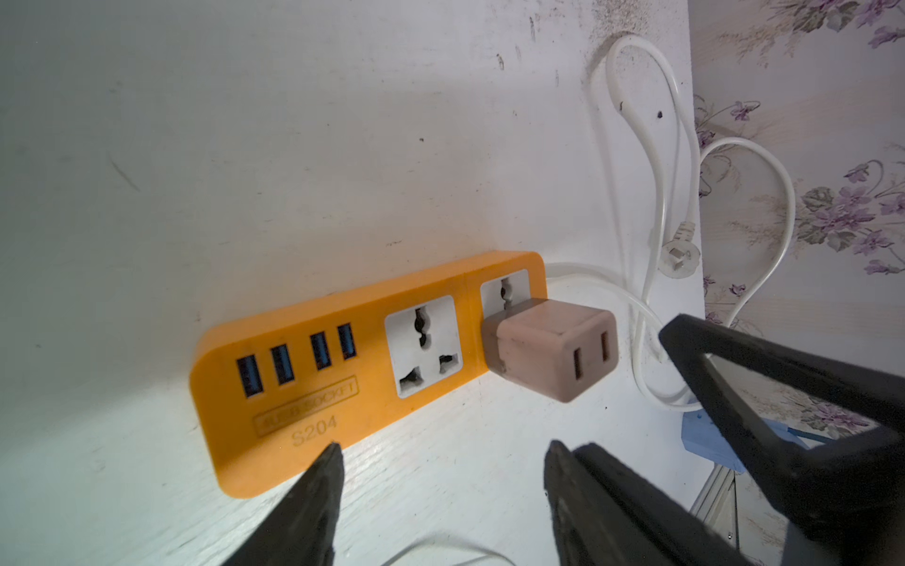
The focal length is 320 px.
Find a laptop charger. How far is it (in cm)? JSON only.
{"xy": [543, 352], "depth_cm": 12.2}
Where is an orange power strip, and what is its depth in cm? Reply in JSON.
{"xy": [302, 392], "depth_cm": 10.8}
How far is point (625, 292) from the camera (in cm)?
27.0
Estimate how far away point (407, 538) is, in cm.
16.9
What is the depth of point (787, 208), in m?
0.380
